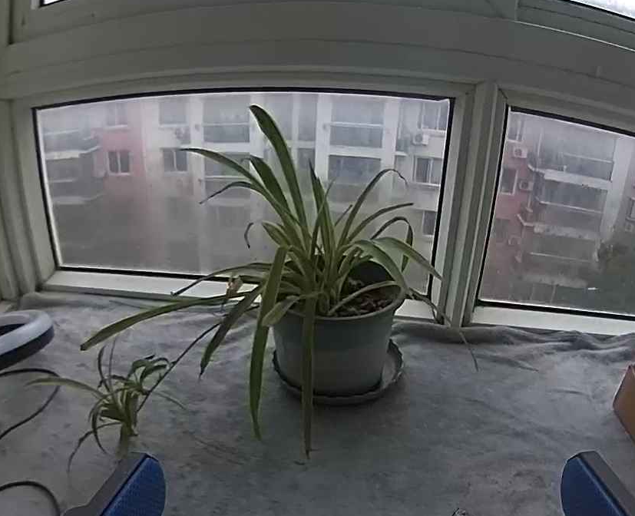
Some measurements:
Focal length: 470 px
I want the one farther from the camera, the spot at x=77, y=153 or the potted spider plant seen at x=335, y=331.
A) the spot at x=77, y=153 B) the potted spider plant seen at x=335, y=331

A)

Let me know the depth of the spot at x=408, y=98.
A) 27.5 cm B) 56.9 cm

B)

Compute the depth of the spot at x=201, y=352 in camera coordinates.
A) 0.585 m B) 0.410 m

A)

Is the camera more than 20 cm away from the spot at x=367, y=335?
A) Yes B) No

A)

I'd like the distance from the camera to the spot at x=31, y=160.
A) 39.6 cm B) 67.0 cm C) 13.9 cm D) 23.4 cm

B)

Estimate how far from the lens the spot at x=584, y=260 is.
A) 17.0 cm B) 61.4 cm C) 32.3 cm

B)

